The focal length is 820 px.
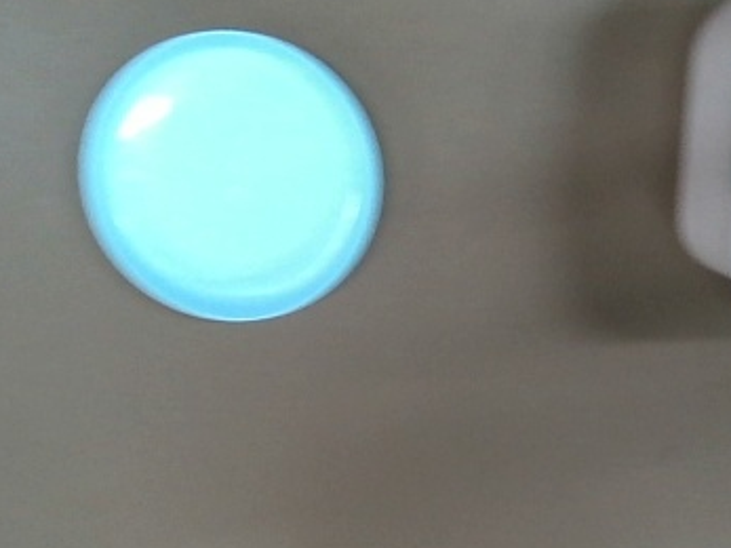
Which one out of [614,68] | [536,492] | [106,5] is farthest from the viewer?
[536,492]

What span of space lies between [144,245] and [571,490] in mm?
373

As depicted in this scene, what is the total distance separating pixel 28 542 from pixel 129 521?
71 mm

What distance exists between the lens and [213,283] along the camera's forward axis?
0.57m

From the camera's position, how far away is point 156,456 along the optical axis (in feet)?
1.97

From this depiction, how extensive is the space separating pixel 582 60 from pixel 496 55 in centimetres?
6.3

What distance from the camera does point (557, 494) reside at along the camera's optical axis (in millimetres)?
636

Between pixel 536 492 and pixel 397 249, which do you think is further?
pixel 536 492

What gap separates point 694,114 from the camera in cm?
56.3

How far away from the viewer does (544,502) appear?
25.06 inches

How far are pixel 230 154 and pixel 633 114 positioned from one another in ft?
0.94

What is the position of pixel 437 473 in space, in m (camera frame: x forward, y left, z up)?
(0.622, -0.056, -0.155)

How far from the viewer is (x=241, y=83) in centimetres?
55.4

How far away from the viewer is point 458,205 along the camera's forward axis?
58.9cm

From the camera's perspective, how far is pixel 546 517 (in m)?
0.64

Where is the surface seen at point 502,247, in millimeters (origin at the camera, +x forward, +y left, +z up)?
(598, -101, 19)

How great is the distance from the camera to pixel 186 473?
0.60m

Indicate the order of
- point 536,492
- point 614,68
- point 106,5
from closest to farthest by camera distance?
1. point 106,5
2. point 614,68
3. point 536,492

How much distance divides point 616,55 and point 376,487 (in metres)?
0.36

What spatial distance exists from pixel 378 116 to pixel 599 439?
11.90 inches

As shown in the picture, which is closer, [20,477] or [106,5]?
[106,5]

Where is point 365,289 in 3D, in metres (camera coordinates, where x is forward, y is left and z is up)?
(0.593, -0.001, -0.012)
